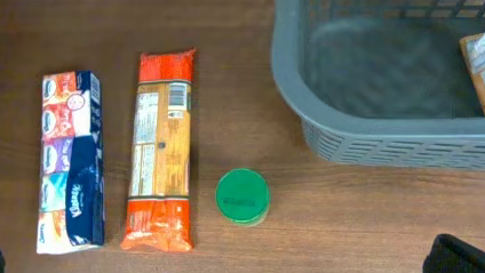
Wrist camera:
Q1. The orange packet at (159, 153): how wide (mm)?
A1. 86 mm

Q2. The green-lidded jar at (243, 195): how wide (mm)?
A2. 65 mm

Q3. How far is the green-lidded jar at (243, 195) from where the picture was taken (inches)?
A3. 17.8 in

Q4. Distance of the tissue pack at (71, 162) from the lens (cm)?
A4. 52.1 cm

